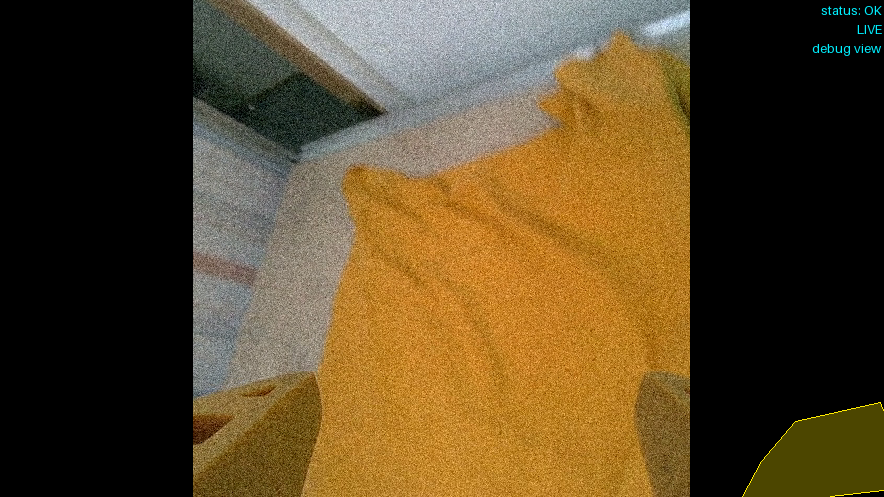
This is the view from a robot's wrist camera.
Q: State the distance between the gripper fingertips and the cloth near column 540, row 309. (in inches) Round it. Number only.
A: 12
